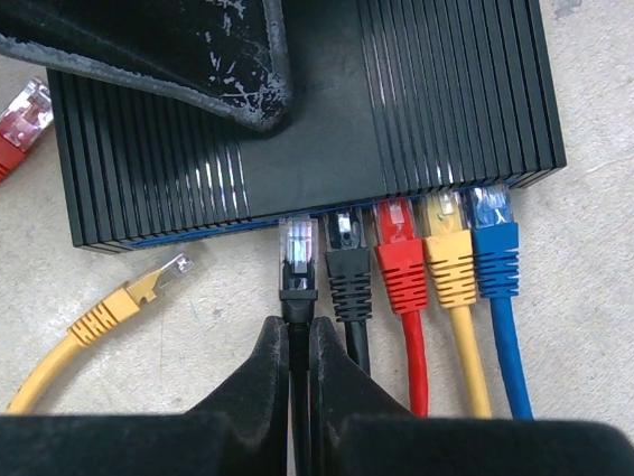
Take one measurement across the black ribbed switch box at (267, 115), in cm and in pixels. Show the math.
Actual span ≈ 13.7 cm
Opposite edges: (59, 149), (549, 69)
Span in pixels = √((549 − 59)² + (149 − 69)²) = 496 px
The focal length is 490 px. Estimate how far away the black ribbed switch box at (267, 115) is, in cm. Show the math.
Depth = focal length × actual span / span in pixels = 490 × 13.7 / 496 = 13.5 cm
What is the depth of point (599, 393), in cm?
15.9
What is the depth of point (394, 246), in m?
0.14
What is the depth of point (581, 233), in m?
0.16
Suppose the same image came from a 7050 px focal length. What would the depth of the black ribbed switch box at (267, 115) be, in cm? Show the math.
Depth = focal length × actual span / span in pixels = 7050 × 13.7 / 496 = 194.7 cm
